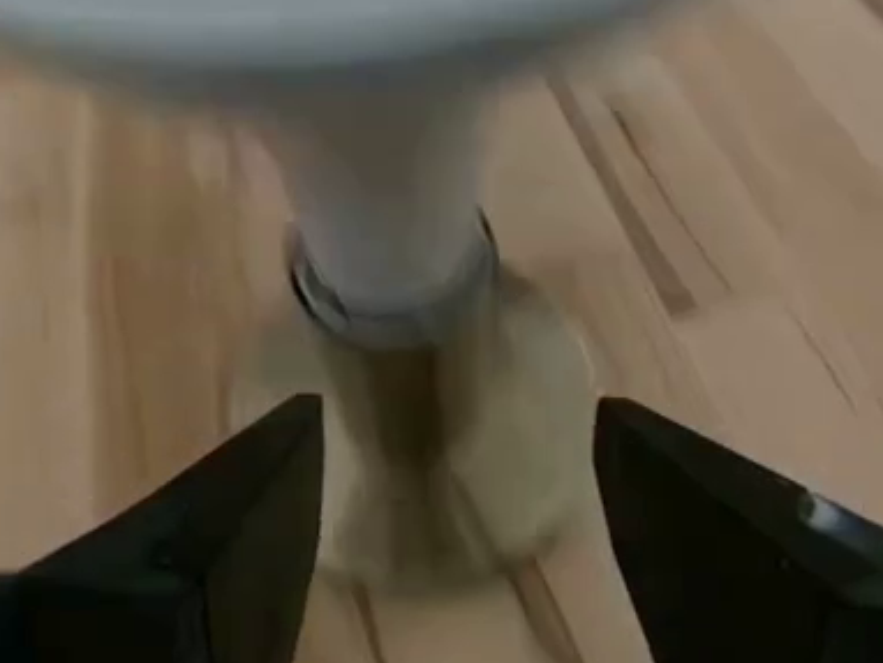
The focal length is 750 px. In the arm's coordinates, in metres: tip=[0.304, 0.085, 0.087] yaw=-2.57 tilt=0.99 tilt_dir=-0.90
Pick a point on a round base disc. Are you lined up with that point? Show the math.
Round base disc: at (438, 520)
Going straight down, the gripper lands at: (486, 584)
Gap right in the picture: about -0.011 m
Gap up in the picture: about 0.016 m
Picture right, in the arm's axes = (cos(yaw), sin(yaw)) = (cos(-2.57), sin(-2.57)) = (-0.841, -0.541)
Picture up, in the arm's axes = (-sin(yaw), cos(yaw)) = (0.541, -0.841)
Move = gap right * picture right + gap up * picture up = -0.011 * (-0.841, -0.541) + 0.016 * (0.541, -0.841) = (0.018, -0.008) m
Goal = tip + move = (0.304, 0.085) + (0.018, -0.008) = (0.322, 0.077) m
Distance to move = sqrt(0.018^2 + (-0.008)^2) = 0.01970 m
Lined up (within 0.02 m)? 0.01970 < 0.02, so yes
